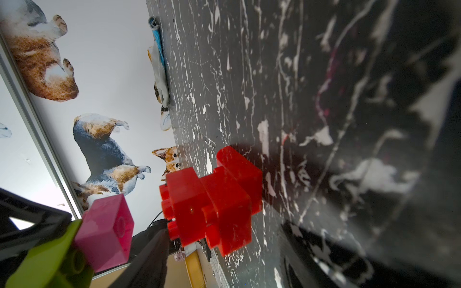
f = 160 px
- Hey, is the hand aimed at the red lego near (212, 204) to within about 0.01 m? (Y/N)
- N.
